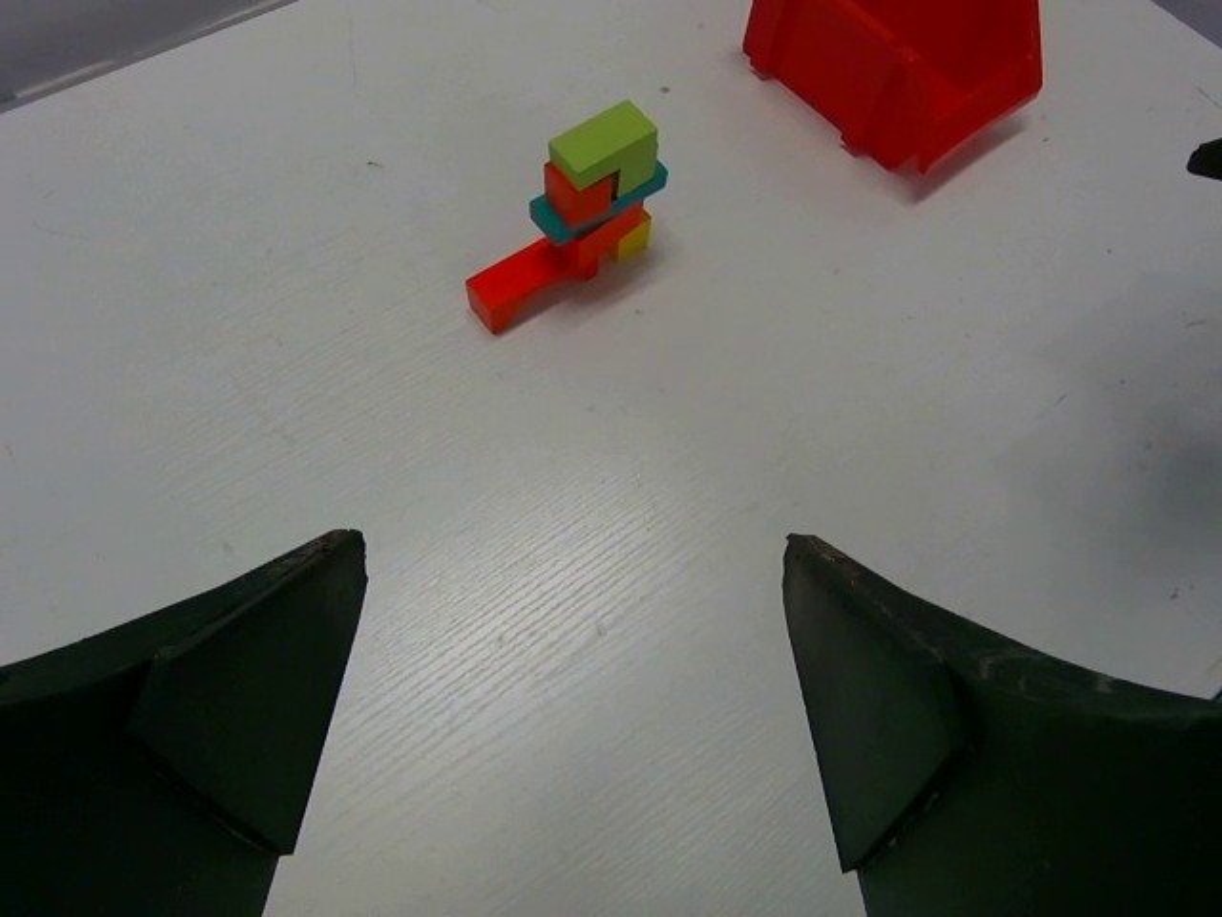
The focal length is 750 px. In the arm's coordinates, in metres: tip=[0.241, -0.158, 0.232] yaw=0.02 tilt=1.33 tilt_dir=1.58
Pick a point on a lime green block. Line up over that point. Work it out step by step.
Lime green block: at (617, 142)
Where the gripper would land: (551, 708)
Gap right in the picture ≈ 0.022 m
Gap up in the picture ≈ 0.251 m
Picture right, in the arm's axes = (cos(yaw), sin(yaw)) = (cos(0.02), sin(0.02)) = (1.000, 0.020)
Picture up, in the arm's axes = (-sin(yaw), cos(yaw)) = (-0.020, 1.000)
Move = gap right · picture right + gap up · picture up = 0.022 · (1.000, 0.020) + 0.251 · (-0.020, 1.000) = (0.017, 0.251) m
Goal = tip + move = (0.241, -0.158) + (0.017, 0.251) = (0.258, 0.093) m
Distance to move = √(0.017² + 0.251²) = 0.252 m
Lined up to begin with (within 0.02 m)? 0.252 ≥ 0.02, so no
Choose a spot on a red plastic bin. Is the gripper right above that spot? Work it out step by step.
Red plastic bin: at (909, 77)
Where the gripper would land: (551, 708)
Gap right in the picture ≈ 0.196 m
Gap up in the picture ≈ 0.346 m
Picture right, in the arm's axes = (cos(yaw), sin(yaw)) = (cos(0.02), sin(0.02)) = (1.000, 0.020)
Picture up, in the arm's axes = (-sin(yaw), cos(yaw)) = (-0.020, 1.000)
Move = gap right · picture right + gap up · picture up = 0.196 · (1.000, 0.020) + 0.346 · (-0.020, 1.000) = (0.189, 0.350) m
Goal = tip + move = (0.241, -0.158) + (0.189, 0.350) = (0.430, 0.192) m
Distance to move = √(0.189² + 0.350²) = 0.398 m
Lined up (within 0.02 m)? 0.398 ≥ 0.02, so no
